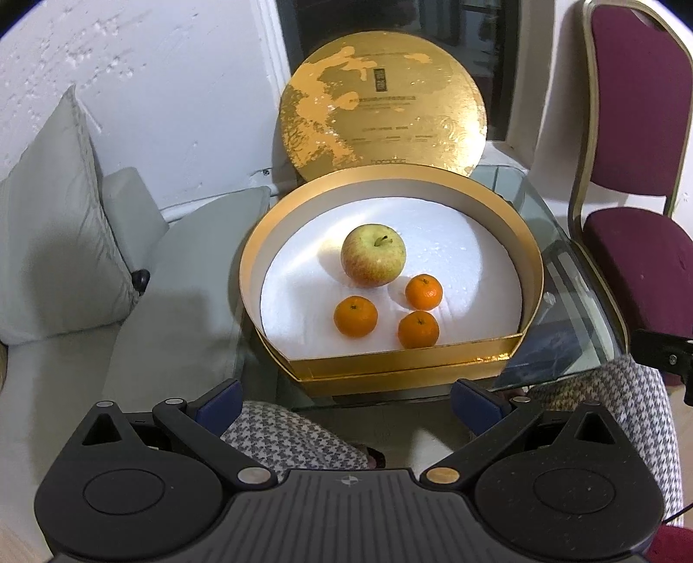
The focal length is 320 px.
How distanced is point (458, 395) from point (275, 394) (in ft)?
0.912

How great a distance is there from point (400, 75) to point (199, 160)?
1.382 ft

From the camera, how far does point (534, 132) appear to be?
55.4 centimetres

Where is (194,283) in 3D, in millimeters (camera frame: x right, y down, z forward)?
(-238, -26, 440)

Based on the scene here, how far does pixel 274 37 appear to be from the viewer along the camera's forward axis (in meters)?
0.434

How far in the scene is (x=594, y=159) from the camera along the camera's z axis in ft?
1.505

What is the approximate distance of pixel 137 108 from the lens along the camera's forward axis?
0.438 meters

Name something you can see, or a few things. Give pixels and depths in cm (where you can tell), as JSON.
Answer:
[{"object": "glass table", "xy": [559, 260]}, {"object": "maroon chair", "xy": [637, 130]}, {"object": "apple", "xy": [374, 256], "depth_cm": 36.0}, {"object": "gold box", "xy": [531, 277], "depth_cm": 35.0}]

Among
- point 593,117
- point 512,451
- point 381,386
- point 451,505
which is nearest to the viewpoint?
point 451,505

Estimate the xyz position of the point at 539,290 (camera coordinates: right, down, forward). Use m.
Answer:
(0.202, -0.011, 0.308)

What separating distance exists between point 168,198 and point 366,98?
0.471 m

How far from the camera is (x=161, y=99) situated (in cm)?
44.3

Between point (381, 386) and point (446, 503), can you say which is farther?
point (381, 386)

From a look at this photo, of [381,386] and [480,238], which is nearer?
[381,386]

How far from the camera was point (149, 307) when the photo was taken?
43.0 cm

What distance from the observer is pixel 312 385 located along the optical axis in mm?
322

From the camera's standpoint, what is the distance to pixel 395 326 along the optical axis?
36.3 centimetres

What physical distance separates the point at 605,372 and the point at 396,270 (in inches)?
10.85
